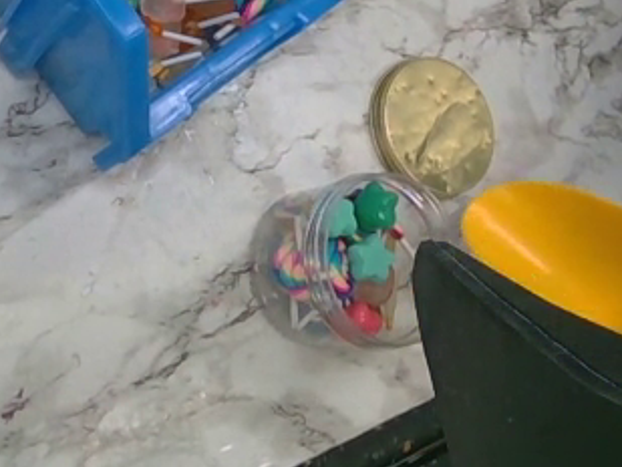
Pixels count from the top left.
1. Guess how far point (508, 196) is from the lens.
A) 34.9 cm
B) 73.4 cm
A
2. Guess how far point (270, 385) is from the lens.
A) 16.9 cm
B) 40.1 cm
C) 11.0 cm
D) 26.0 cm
B
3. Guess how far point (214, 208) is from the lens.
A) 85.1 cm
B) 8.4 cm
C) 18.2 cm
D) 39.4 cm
D
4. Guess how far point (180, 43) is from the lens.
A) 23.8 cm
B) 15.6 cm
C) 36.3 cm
C
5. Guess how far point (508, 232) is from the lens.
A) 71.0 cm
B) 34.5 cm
B
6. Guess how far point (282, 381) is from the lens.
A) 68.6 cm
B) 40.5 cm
B
